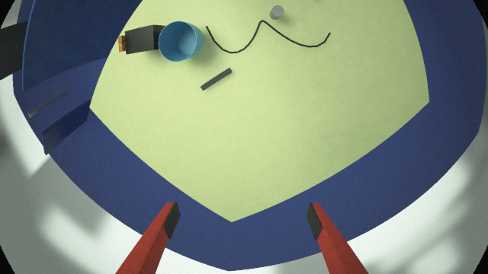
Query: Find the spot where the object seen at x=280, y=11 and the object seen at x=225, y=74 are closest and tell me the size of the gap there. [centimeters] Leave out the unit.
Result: 18
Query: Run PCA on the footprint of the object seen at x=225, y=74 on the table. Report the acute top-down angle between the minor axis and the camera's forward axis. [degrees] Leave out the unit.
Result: 31
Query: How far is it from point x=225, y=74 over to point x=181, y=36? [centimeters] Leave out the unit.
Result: 17
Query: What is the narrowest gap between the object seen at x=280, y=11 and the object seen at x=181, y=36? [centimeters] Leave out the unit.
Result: 17
